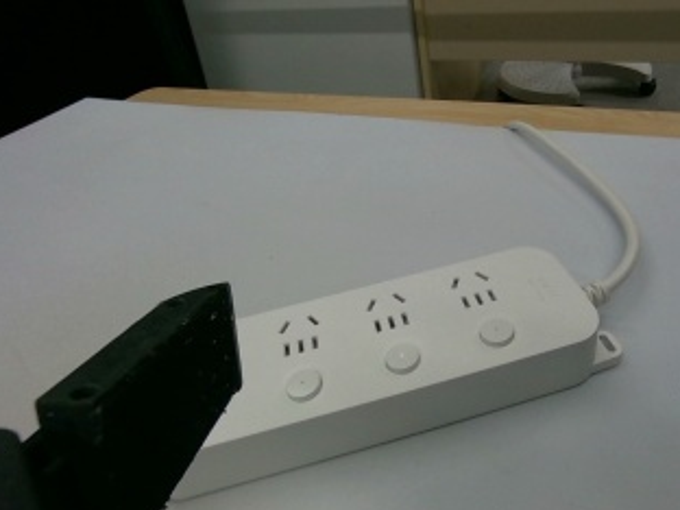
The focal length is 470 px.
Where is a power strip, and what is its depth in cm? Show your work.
Pixel: (399, 356)
Opposite edges: (359, 290), (401, 436)
Size in the image = sqrt((401 - 359)^2 + (436 - 290)^2) = 152 px
Real size ≈ 7.0 cm
Depth = focal length * real size / size in the image = 470 * 7.0 / 152 = 21.6 cm
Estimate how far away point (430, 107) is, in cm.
51.1
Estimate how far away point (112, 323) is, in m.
0.278
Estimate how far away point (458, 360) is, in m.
0.196
